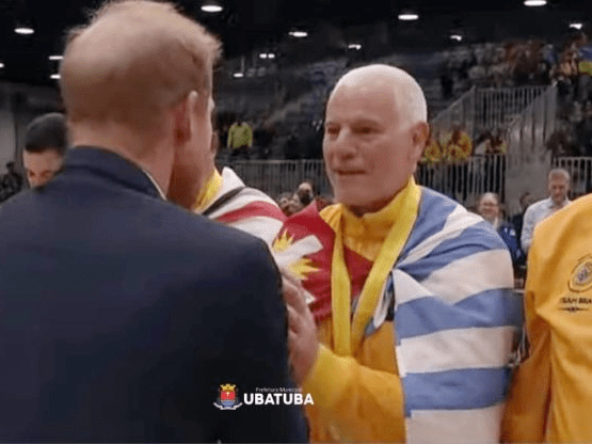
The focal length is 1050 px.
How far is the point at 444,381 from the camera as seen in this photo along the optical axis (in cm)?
187

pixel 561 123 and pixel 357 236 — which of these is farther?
pixel 561 123

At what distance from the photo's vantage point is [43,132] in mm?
3061

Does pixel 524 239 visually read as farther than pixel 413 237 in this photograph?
Yes

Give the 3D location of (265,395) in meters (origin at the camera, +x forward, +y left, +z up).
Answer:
(1.27, 0.04, -0.21)

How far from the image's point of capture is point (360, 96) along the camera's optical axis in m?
2.10

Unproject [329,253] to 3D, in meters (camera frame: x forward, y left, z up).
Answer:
(2.11, -0.07, -0.06)

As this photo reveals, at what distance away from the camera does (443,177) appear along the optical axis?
45.8 feet

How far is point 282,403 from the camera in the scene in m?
1.29

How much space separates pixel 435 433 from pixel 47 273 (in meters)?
0.86

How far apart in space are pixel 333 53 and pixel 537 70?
5024 millimetres

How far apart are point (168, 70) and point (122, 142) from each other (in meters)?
0.11

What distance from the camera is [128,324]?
1.22m

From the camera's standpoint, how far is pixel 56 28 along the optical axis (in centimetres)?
1900

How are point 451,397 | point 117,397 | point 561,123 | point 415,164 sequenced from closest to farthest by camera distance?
point 117,397 < point 451,397 < point 415,164 < point 561,123

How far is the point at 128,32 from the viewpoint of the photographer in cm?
129

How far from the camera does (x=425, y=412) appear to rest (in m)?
1.85

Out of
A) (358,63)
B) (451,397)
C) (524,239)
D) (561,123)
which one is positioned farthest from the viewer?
(358,63)

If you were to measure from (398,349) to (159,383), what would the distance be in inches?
30.6

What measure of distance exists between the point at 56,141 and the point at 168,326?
1928 mm

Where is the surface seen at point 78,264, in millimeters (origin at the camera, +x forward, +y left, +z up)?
(1253, 261, -50)

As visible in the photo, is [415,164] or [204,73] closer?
[204,73]

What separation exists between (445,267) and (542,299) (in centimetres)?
19
